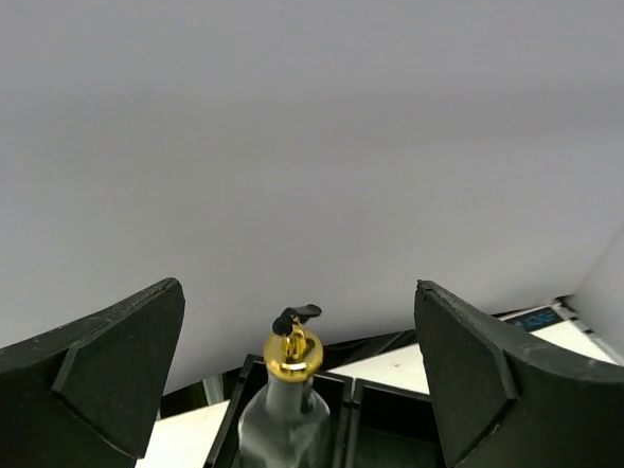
| the gold pourer at x=291, y=353 z-depth | 9.0 inches |
| range pixel x=545, y=225 to the gold pourer at x=291, y=353 | 19.0 inches |
| distance pixel x=49, y=41 to pixel x=375, y=343 | 19.8 inches |
| viewer distance to pixel x=49, y=41 | 10.0 inches |
| more distant of pixel x=396, y=248 / pixel x=375, y=343 | pixel x=375, y=343 |
